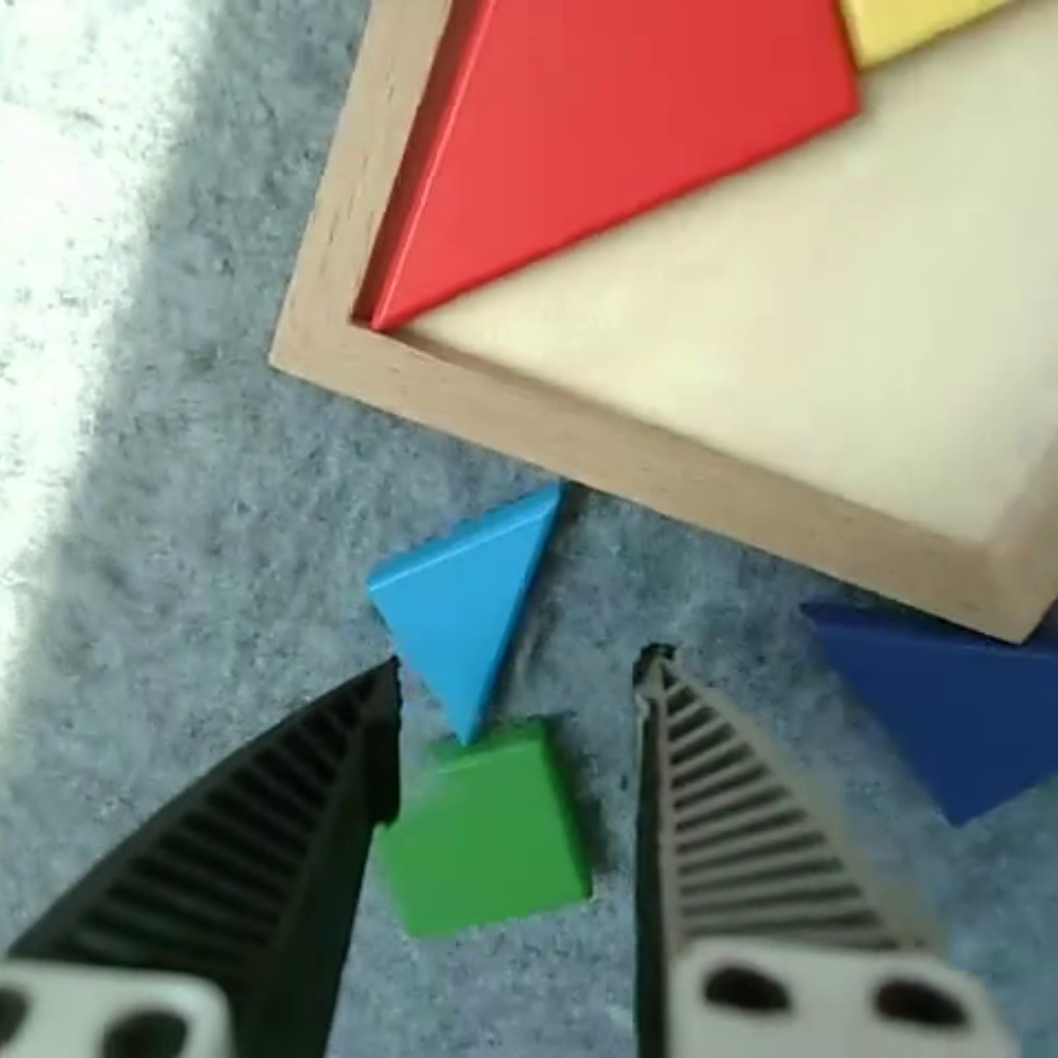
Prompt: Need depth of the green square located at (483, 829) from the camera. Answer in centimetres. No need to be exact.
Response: about 17cm

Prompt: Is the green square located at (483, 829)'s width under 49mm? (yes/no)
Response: yes

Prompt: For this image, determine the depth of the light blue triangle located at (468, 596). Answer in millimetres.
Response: about 155mm

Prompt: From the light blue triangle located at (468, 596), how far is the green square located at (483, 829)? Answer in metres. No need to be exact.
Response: about 0.04m

